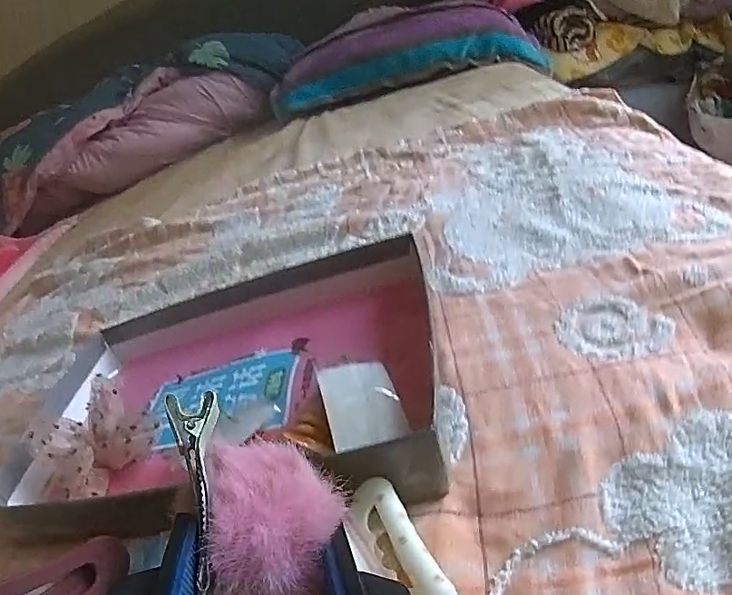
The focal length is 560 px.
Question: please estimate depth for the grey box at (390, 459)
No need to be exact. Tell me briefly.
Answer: Somewhere near 24 cm.

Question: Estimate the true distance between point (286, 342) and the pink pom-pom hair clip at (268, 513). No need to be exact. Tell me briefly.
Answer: ~32 cm

